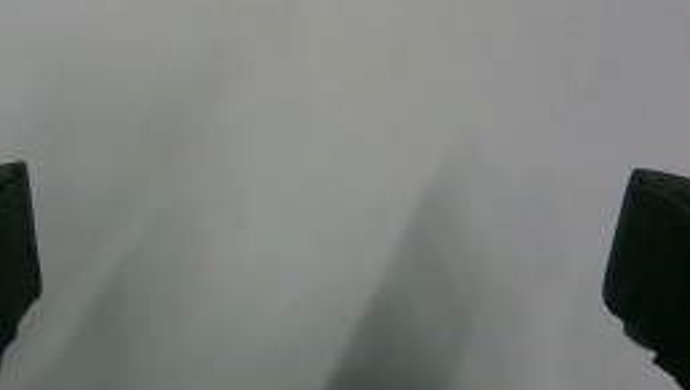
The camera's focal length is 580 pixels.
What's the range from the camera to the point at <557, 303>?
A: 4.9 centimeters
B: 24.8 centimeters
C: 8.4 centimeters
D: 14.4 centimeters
D
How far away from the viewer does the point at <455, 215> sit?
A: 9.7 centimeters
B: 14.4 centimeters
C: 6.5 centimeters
B
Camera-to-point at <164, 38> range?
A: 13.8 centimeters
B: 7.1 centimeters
A
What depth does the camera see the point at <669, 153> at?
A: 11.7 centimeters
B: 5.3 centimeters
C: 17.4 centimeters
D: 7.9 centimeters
C
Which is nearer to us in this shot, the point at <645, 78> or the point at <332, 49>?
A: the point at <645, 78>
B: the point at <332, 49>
B
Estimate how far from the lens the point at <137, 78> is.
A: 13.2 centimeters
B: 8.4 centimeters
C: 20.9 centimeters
A
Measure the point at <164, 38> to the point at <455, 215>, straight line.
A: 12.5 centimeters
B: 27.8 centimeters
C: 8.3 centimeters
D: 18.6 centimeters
C
